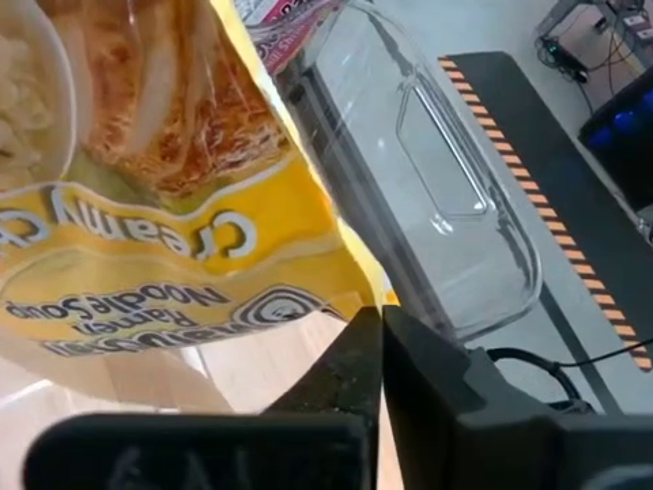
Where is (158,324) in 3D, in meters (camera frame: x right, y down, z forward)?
(-0.052, 0.025, 0.135)

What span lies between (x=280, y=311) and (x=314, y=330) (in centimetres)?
12.5

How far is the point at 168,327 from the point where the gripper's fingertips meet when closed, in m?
0.067

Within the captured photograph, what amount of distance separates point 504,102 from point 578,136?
41.9 cm

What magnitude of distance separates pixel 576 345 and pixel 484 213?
1.493 metres

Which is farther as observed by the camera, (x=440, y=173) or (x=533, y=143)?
(x=533, y=143)

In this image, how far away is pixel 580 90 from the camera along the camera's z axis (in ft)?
7.224

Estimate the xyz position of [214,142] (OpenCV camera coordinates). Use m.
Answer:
(-0.024, -0.022, 0.095)

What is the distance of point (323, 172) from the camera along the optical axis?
0.293m

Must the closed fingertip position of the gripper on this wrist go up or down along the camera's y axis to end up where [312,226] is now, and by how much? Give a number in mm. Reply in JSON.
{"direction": "up", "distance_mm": 24}

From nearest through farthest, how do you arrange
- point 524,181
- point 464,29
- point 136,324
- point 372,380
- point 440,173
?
point 372,380 → point 136,324 → point 440,173 → point 524,181 → point 464,29

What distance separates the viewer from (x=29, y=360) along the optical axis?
0.193 metres

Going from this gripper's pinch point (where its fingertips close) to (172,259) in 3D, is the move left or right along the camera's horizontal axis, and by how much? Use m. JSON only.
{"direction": "left", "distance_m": 0.053}

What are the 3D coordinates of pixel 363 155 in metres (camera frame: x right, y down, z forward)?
(0.023, -0.054, 0.264)

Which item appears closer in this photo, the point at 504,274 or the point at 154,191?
the point at 154,191

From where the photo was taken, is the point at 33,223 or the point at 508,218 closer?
the point at 33,223

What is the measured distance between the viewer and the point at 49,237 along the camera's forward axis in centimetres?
11.5

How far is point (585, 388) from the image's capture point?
4.509ft

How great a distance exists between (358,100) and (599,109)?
2135 millimetres

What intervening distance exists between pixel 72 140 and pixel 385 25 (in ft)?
0.578

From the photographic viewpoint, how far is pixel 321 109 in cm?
28.7

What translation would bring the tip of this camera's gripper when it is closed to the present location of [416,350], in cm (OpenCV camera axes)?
(0.4, -0.1, -3.1)

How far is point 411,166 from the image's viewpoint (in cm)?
23.2

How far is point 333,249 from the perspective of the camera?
0.356 ft

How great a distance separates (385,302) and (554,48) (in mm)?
2621

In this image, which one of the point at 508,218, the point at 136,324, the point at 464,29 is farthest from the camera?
the point at 464,29

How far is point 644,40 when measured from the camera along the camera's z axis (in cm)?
206.0
